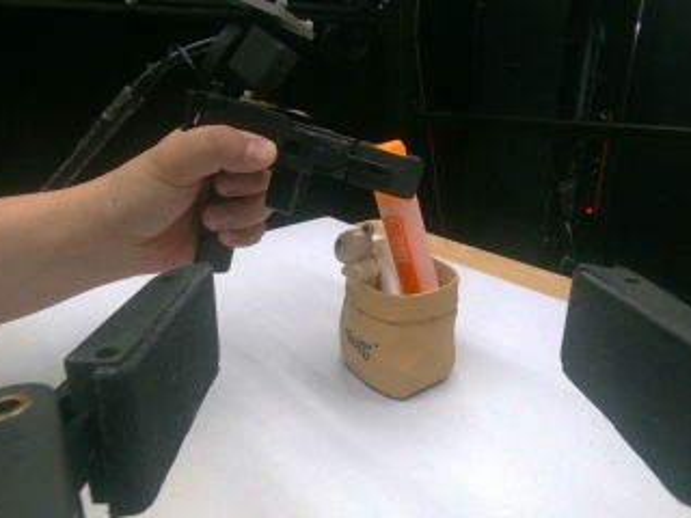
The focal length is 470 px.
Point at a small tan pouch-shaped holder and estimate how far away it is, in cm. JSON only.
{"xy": [394, 326], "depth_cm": 29.2}
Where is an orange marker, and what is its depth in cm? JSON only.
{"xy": [400, 212], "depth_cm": 28.7}
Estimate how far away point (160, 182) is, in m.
0.251
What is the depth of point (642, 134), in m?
1.000
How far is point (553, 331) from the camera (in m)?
0.388
